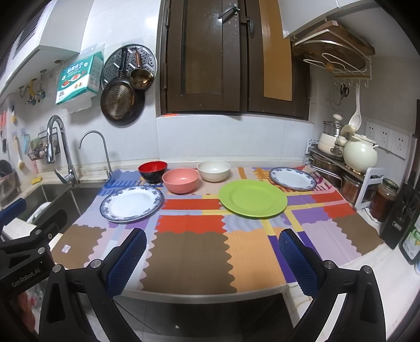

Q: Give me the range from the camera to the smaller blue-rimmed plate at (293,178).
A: 62.2 centimetres.
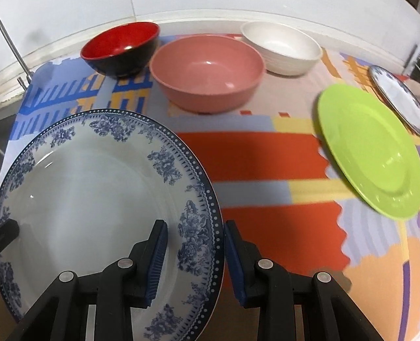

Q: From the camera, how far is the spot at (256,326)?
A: 12.2 centimetres.
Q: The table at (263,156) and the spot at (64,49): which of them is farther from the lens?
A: The spot at (64,49).
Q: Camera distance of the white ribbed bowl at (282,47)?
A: 27.7 centimetres.
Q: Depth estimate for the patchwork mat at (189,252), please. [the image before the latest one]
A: 30.6 centimetres.
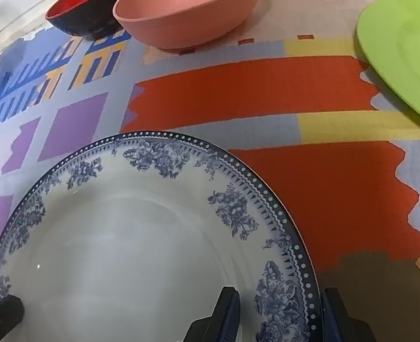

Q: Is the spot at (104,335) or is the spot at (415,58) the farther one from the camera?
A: The spot at (415,58).
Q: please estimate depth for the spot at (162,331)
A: 11.6 centimetres.
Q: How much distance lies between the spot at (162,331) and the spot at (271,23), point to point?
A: 23.7 centimetres.
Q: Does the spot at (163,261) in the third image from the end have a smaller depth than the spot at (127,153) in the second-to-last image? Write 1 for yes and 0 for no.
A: 0
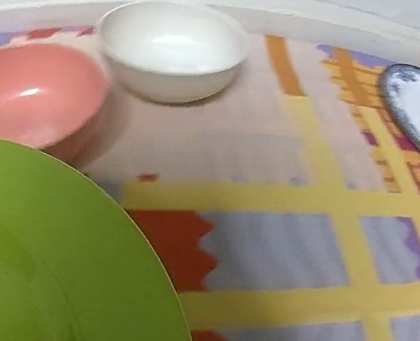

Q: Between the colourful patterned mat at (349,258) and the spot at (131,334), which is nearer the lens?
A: The spot at (131,334).
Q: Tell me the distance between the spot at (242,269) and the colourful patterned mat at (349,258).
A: 8.0 centimetres.
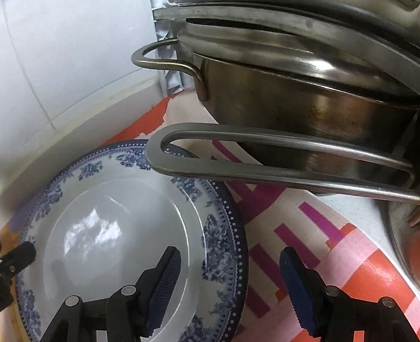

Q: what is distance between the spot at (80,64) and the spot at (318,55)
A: 19.5 centimetres.
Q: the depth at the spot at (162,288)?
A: 8.0 centimetres.
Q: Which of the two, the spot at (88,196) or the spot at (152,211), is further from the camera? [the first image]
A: The spot at (88,196).
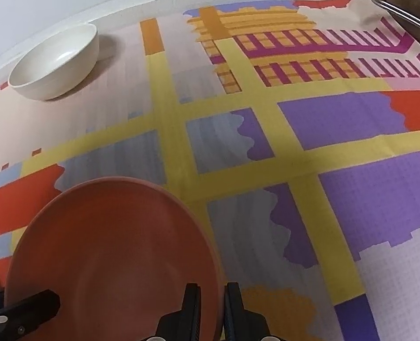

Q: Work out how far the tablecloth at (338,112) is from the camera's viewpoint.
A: 22.4 centimetres.
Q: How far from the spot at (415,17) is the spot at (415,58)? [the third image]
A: 6.4 centimetres.
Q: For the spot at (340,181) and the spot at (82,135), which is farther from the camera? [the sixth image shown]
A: The spot at (82,135).
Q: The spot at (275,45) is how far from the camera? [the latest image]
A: 29.3 centimetres.
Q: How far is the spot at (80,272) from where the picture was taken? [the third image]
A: 14.4 centimetres.
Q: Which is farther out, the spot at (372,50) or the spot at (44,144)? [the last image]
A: The spot at (372,50).
